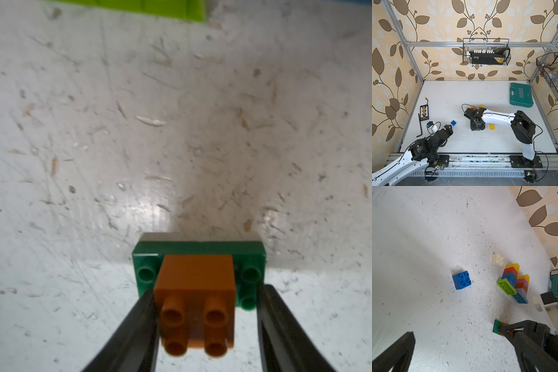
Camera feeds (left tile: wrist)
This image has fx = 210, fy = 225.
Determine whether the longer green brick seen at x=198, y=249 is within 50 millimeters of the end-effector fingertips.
yes

